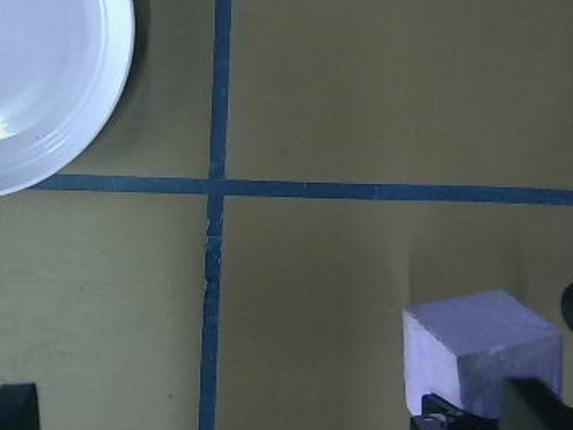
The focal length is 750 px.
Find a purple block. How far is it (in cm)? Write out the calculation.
Pixel: (466, 344)
Edge pixels: (404, 354), (560, 354)
Span in the image = 560 − 404 = 156 px
Actual span ≈ 8.1 cm
Distance = focal length × actual span ÷ span in the image = 750 × 8.1 ÷ 156 = 38.9 cm
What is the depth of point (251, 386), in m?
0.465
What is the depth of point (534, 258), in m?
0.468
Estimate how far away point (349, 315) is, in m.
0.466
